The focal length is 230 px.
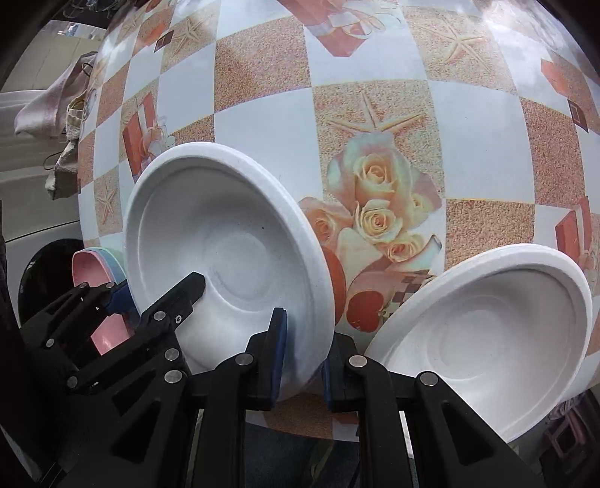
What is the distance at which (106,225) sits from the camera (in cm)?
17.5

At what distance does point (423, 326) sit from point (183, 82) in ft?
0.718

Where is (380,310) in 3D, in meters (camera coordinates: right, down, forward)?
(0.042, 0.029, 0.117)

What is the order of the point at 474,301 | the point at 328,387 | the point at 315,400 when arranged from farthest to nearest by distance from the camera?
the point at 315,400 > the point at 474,301 > the point at 328,387

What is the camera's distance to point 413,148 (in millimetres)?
93

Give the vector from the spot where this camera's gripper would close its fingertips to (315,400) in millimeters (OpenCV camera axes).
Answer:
(8, 67, 14)

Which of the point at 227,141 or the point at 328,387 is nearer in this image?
the point at 328,387

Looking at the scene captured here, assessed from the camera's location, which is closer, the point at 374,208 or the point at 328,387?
the point at 328,387

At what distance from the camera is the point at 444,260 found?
0.334 feet

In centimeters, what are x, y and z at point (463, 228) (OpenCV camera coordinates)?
(8.0, -1.3, 9.5)

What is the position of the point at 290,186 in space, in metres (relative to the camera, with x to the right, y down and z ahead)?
(-0.006, -0.035, 0.115)

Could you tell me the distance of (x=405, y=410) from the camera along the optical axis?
0.210 ft

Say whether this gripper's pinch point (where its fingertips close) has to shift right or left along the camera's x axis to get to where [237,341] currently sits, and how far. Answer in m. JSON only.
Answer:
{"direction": "left", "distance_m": 0.042}

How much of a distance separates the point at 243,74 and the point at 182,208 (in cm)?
9.0

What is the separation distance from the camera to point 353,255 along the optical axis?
4.53 inches

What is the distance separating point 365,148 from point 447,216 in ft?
0.171

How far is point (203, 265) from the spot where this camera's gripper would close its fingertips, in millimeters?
72

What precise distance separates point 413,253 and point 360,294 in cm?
3.5

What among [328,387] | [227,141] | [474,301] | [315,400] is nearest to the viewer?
[328,387]

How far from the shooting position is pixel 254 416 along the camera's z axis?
0.168 m

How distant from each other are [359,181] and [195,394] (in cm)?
11.3

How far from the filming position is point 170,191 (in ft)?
0.368

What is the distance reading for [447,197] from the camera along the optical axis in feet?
0.309

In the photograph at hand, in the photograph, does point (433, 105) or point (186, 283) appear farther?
point (186, 283)

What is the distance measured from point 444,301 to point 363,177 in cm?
7.1

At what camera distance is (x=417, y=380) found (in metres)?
0.065

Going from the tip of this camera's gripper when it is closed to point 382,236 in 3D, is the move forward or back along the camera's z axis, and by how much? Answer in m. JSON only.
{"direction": "back", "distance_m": 0.021}
